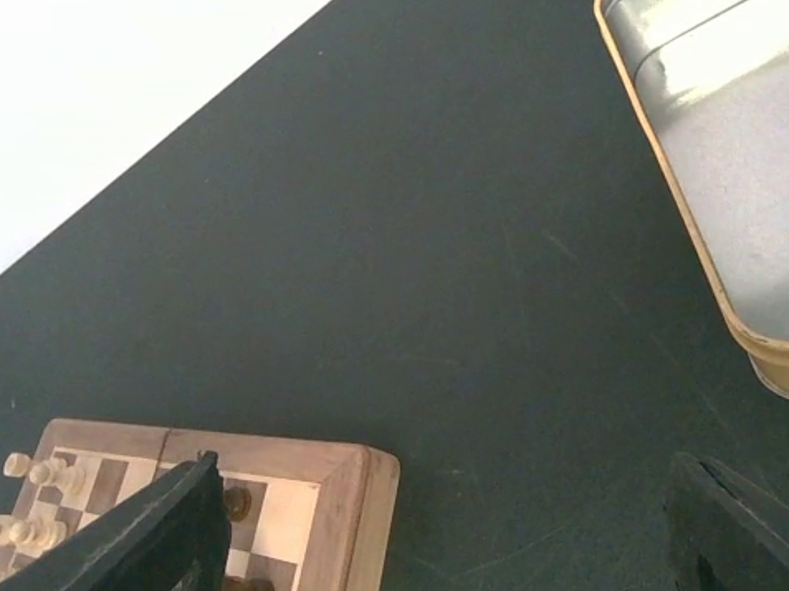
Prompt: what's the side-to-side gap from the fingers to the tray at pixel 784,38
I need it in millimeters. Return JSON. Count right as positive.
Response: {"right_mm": 148}

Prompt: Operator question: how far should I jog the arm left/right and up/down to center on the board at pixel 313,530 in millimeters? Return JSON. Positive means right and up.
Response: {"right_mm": -54, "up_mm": -148}

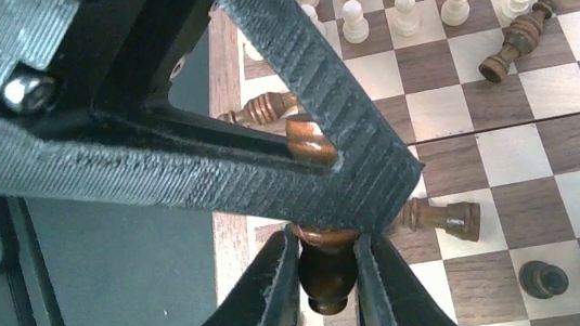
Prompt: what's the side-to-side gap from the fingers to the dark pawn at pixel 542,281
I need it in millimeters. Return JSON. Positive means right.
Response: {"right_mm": 87}

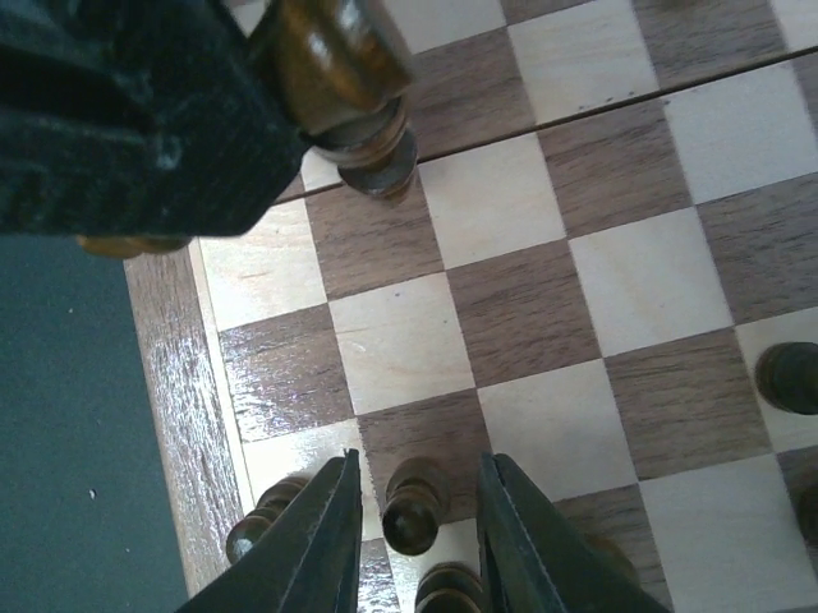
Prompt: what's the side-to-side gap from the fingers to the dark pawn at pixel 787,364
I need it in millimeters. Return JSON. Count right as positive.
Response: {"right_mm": 79}

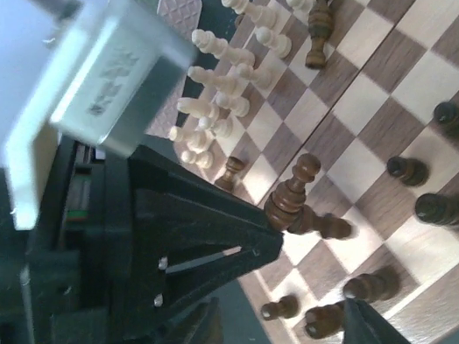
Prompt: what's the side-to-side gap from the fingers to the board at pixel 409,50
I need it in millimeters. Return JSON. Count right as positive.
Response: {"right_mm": 73}

